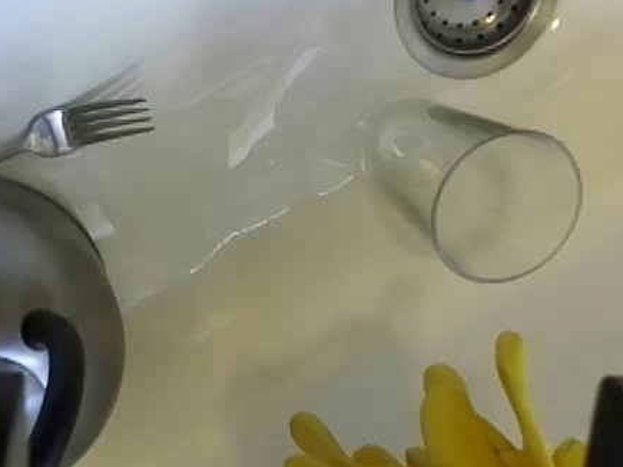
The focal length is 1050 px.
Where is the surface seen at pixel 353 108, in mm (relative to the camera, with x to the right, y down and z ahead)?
(24, -80, 704)

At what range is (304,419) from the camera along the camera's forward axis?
733 mm

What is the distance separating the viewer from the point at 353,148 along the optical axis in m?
0.714

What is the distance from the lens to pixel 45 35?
61.1 centimetres

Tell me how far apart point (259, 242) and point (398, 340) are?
13.2 centimetres

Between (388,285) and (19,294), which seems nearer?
(19,294)

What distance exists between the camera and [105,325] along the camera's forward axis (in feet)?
2.009

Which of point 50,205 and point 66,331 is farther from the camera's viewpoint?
point 50,205

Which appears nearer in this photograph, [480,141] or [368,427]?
[480,141]

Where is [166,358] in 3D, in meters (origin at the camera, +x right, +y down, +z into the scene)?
(-0.099, 0.086, 0.717)

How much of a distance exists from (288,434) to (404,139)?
0.748 feet

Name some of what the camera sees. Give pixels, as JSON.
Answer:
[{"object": "glass cup", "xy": [477, 196]}]

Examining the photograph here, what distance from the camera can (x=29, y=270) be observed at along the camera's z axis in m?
0.572

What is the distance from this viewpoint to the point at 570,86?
2.471ft

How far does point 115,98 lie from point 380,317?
0.819 feet

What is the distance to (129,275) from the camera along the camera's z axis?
0.686 meters

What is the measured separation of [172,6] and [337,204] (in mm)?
176

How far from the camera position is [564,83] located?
29.60 inches
